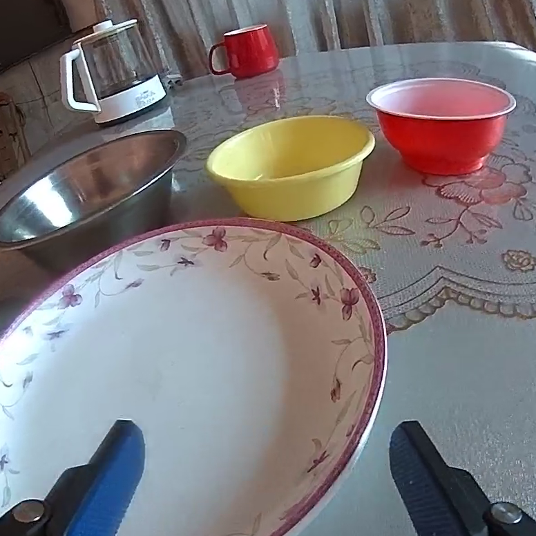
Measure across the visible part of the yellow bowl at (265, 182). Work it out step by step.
True size ≈ 9.3 cm
Edge pixels: (221, 183), (369, 154)
Apparent size = √((369 - 221)² + (183 - 154)²) = 151 px
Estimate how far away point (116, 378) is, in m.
0.202
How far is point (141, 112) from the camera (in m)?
0.639
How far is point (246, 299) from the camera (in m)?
0.221
